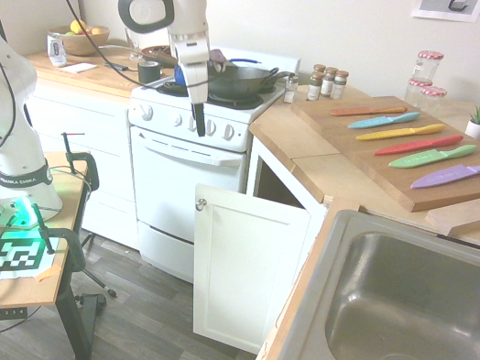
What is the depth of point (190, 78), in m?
0.730
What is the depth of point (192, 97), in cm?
75.0
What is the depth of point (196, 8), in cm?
70.5
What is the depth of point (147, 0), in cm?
67.6
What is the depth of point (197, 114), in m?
0.817
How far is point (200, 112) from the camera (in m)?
0.815
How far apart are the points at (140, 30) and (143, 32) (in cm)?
0.7
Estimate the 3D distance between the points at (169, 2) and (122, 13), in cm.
9.5
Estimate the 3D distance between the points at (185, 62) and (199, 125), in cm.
15.5
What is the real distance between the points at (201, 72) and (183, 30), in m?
0.092
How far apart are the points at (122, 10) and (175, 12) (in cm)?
10.2
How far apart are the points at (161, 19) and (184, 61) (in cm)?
8.7
